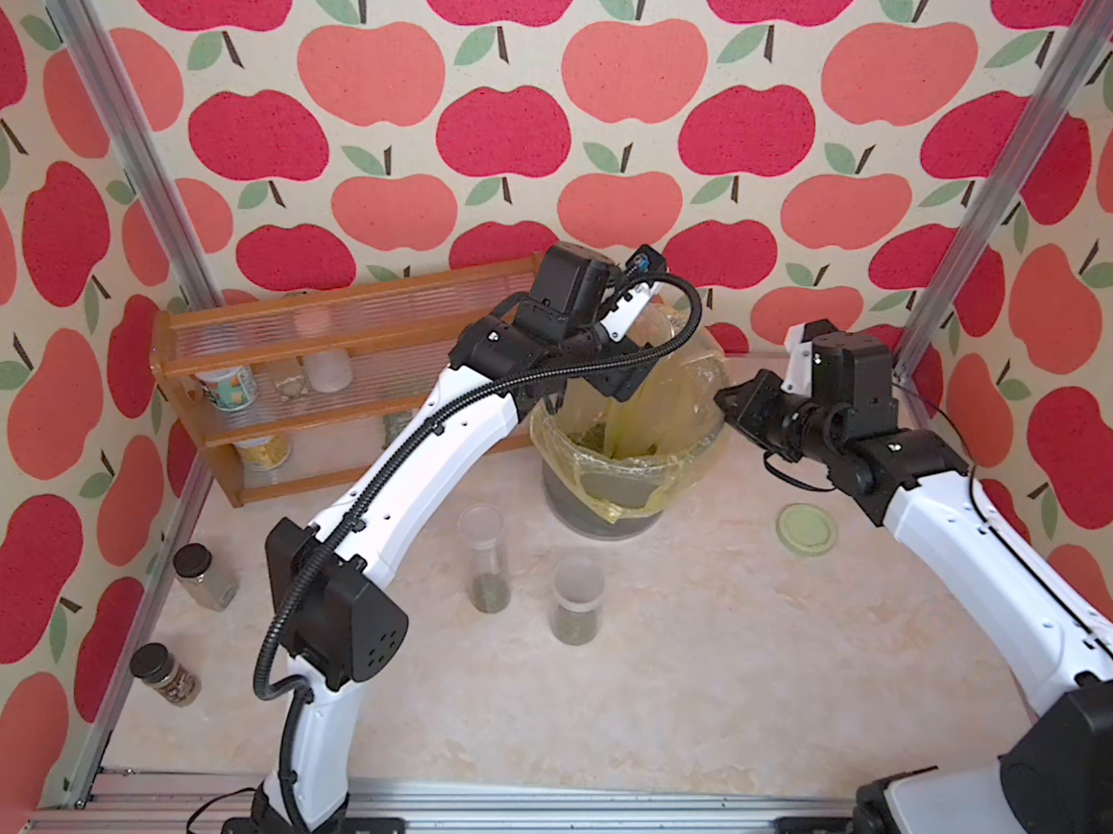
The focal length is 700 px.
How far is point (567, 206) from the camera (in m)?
1.061
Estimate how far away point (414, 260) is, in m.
1.125
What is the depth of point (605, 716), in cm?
85.0
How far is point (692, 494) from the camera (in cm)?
105.5
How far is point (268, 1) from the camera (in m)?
0.842
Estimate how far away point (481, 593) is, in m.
0.926
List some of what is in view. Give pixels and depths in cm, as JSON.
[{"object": "short clear jar with beans", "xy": [582, 581], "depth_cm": 83.3}, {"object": "yellow can on shelf", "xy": [268, 453], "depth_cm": 103.9}, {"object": "white printed cup on shelf", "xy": [229, 390], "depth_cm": 93.0}, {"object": "white bottle on shelf", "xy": [331, 370], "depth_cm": 96.8}, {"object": "tall clear jar with beans", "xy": [492, 585], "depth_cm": 93.2}]
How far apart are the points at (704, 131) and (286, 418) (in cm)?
70.5
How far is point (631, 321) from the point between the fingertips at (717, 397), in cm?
18.5
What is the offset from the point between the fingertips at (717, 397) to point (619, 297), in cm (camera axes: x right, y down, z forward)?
-13.3, -9.2, -13.9
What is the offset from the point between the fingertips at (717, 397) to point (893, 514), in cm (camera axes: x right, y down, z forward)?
7.1, 10.4, -26.2
